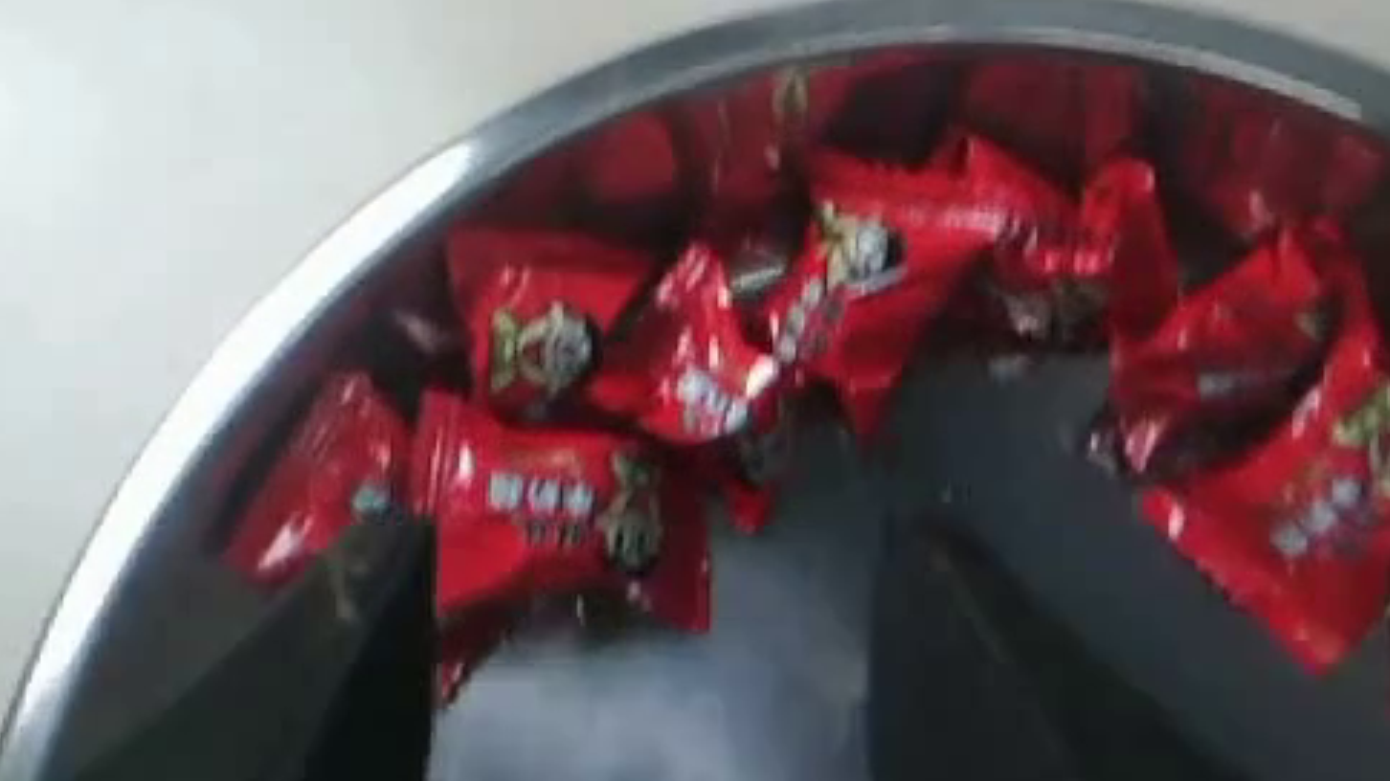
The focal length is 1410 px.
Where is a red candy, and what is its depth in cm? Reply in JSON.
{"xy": [337, 475], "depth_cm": 18.9}
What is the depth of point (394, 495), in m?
0.19
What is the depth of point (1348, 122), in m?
0.18
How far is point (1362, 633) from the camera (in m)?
0.19
